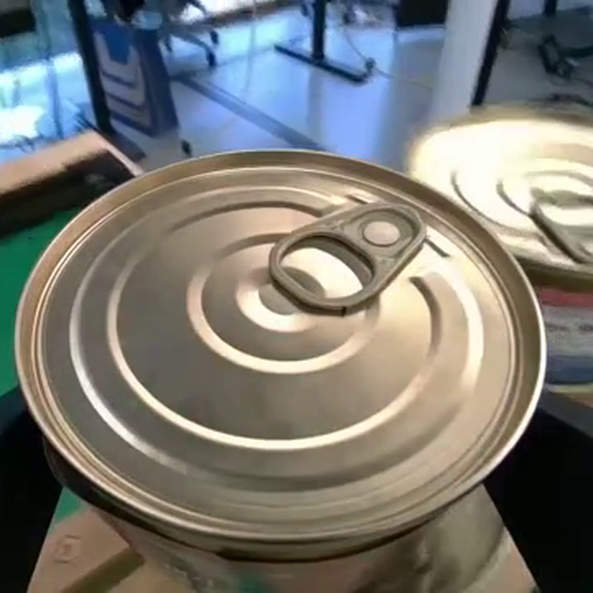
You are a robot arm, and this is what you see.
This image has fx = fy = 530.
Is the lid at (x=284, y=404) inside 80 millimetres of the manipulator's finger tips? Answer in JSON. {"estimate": true}
